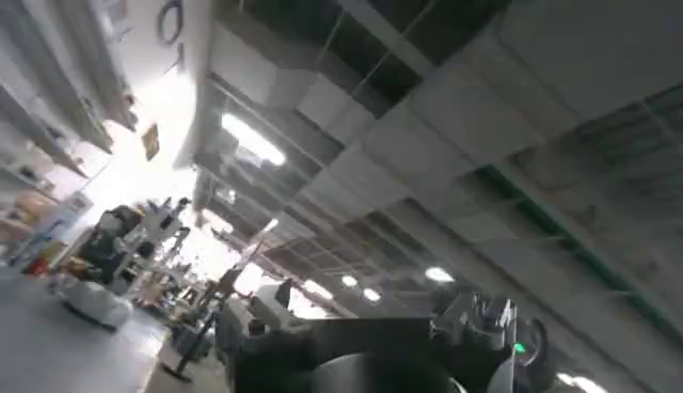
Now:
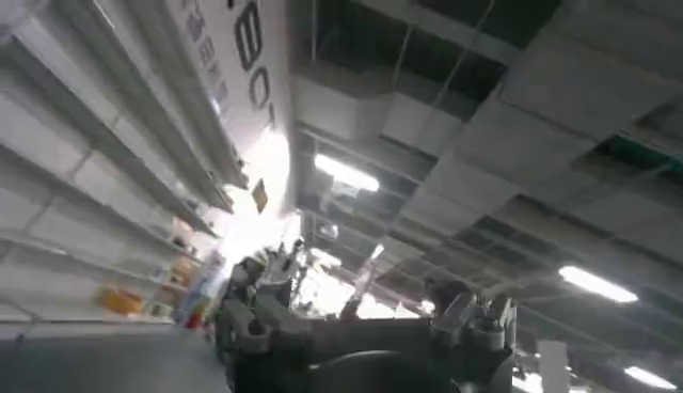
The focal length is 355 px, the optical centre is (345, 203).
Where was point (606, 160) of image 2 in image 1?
[480, 184]
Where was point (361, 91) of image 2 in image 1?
[283, 60]
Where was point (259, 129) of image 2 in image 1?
[162, 68]
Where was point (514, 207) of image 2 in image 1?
[403, 208]
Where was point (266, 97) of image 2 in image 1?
[177, 35]
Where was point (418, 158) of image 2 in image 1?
[328, 143]
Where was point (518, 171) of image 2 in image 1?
[411, 176]
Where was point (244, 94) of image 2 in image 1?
[150, 22]
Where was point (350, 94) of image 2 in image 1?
[272, 60]
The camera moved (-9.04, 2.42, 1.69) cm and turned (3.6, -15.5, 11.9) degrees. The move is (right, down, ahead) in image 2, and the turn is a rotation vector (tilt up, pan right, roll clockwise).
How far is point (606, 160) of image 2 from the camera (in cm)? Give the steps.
Match in image 1: (480, 184)
Lens distortion: small
Without the rotation = (480, 184) rotated by (-3.6, 15.5, -11.9) degrees = (598, 162)
Shift in x = 598 - 606 = -8 px, too small to triangulate
Depth by eye ≈ 449.0 cm
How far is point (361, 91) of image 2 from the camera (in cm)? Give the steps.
Match in image 1: (283, 60)
Lens distortion: small
Without the rotation = (283, 60) rotated by (-3.6, 15.5, -11.9) degrees = (355, 93)
Shift in x = 355 - 361 = -6 px, too small to triangulate
Depth by eye ≈ 517.2 cm
